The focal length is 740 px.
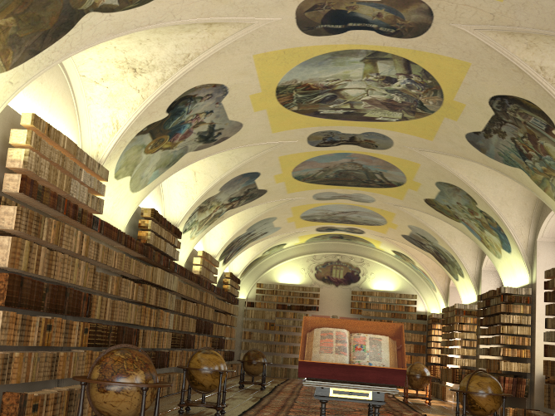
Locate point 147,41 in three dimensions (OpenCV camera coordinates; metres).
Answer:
(-2.38, -3.06, 13.45)

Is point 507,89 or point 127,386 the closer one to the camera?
point 127,386

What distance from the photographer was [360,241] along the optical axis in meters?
39.1

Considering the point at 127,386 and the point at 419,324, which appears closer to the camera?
the point at 127,386

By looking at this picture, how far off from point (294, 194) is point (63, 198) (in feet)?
52.1

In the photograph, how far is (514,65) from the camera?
536 inches

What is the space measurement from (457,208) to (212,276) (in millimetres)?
9982

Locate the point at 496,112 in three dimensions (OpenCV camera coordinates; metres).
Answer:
(4.68, -2.04, 15.95)

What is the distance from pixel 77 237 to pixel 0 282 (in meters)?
2.84

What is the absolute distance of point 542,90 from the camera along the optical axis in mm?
13948

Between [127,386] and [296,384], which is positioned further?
[296,384]

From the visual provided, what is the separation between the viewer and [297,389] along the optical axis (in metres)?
27.9

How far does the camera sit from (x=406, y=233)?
32645 millimetres

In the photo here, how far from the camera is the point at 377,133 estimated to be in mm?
20062

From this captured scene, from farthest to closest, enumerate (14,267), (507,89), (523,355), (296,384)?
(296,384) → (523,355) → (507,89) → (14,267)

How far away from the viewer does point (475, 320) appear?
95.9ft

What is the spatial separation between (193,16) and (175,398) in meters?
11.1

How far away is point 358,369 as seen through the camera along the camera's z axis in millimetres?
8568

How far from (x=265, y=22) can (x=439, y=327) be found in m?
26.7

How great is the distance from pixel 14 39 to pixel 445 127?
36.6ft

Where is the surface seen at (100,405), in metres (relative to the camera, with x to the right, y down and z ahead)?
(-2.20, 2.46, 9.08)

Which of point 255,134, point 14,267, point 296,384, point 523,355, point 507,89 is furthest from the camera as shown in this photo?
point 296,384

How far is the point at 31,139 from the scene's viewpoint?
1111 cm
